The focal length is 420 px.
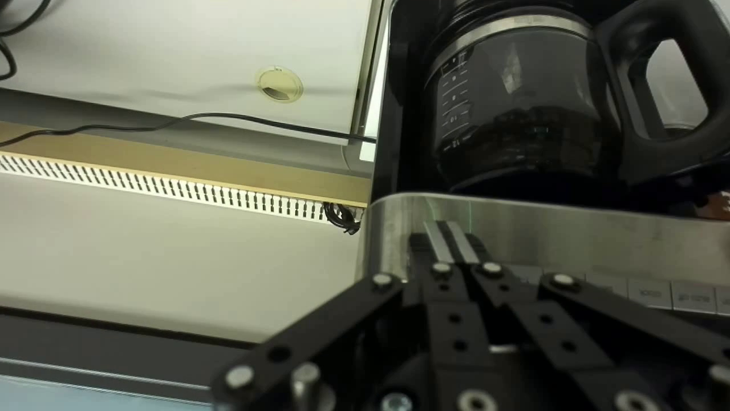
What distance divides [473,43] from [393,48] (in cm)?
7.0

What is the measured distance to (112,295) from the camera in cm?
62.8

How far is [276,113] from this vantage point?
693 mm

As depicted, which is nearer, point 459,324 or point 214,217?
point 459,324

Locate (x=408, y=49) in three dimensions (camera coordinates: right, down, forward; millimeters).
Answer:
(34, -126, 334)

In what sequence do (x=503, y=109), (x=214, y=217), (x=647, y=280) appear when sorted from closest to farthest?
(x=647, y=280) < (x=503, y=109) < (x=214, y=217)

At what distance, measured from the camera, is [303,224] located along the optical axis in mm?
696

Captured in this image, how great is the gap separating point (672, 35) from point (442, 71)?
13.8 centimetres

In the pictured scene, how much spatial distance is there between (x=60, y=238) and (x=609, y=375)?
30.66 inches

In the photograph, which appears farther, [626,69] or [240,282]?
[240,282]

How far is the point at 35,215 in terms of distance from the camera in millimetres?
666

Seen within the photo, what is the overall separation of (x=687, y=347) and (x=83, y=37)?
769mm

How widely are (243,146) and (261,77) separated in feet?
0.445

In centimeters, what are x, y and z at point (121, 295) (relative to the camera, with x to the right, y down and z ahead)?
(-36.8, 13.3, 62.8)

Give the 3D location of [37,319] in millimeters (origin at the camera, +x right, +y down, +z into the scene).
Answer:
(-489, 167, 623)

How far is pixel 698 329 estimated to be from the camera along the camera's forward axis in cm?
10.2

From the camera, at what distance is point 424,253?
0.153m

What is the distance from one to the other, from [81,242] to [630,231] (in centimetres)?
73.3

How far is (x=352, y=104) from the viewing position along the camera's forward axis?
65.8 cm

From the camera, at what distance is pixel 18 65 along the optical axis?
0.677 m

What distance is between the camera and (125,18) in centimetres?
58.1

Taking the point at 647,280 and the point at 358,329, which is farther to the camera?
the point at 647,280

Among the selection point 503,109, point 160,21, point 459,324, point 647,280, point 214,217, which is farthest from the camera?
point 214,217
